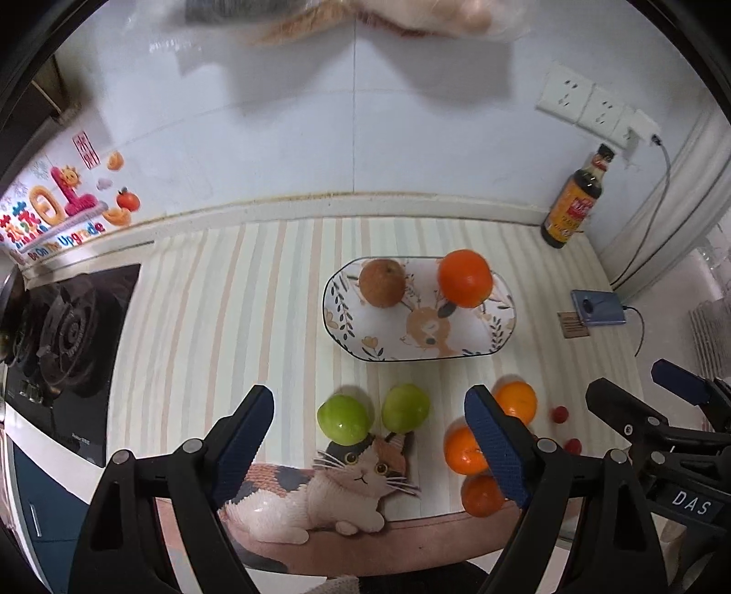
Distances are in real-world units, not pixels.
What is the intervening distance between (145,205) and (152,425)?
1.297 feet

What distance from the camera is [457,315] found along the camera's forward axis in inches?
15.18

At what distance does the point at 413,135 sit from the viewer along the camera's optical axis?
1.126ft

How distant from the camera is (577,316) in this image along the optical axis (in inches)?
15.81

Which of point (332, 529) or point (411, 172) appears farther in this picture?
point (411, 172)

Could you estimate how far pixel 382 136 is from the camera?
1.130 feet

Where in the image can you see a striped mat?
(238, 292)

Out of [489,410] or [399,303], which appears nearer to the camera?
[489,410]

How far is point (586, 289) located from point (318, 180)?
0.541 m

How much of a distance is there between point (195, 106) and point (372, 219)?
35.0 centimetres

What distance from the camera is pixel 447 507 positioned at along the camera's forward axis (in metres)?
0.274

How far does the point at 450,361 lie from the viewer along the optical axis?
0.362 metres

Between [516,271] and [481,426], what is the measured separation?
42.0 centimetres

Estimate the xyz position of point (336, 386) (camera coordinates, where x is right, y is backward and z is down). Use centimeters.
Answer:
(-3.9, -34.3, 9.5)

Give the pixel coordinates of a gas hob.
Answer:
(68,347)

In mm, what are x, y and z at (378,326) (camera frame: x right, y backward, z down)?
(15, -375, 21)

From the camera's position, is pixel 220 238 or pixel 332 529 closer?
pixel 332 529

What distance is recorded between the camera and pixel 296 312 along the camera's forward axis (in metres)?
0.388

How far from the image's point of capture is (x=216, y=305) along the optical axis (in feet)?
1.273
